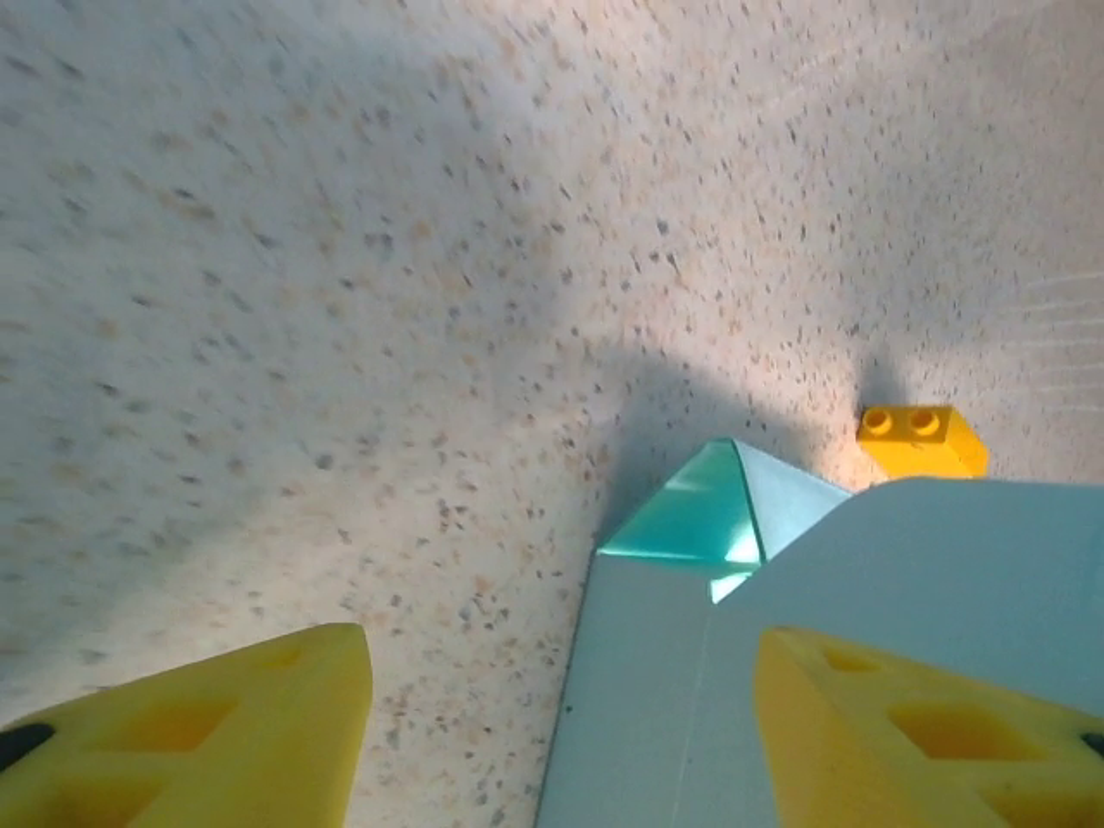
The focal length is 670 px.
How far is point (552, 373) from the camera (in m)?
0.16
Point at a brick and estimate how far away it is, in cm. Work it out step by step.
Pixel: (918, 440)
Endpoints: (859, 442), (980, 442)
Apparent span = 980 - 859 = 121 px
Real span ≈ 4.1 cm
Distance from the camera = focal length · real span / apparent span = 670 · 4.1 / 121 = 22.7 cm
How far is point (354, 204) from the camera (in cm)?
12.8
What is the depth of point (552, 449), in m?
0.16
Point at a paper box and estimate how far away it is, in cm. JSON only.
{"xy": [711, 673], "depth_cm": 13.3}
